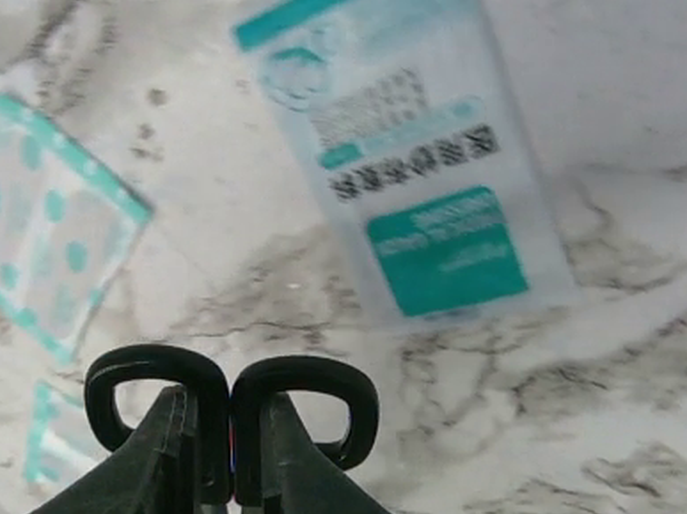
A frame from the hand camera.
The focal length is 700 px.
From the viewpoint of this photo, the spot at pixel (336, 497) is 3.3 in away.
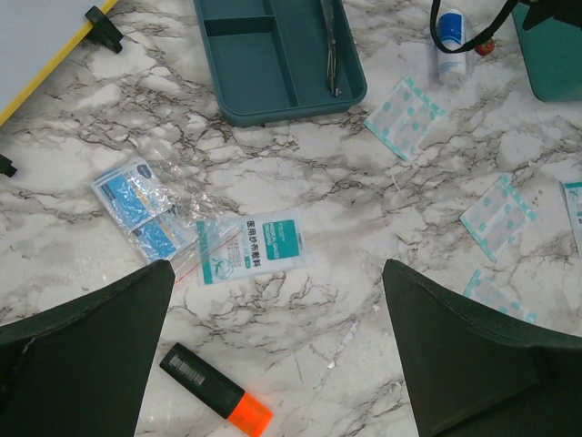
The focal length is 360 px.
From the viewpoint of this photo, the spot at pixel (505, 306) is 15.6 in away.
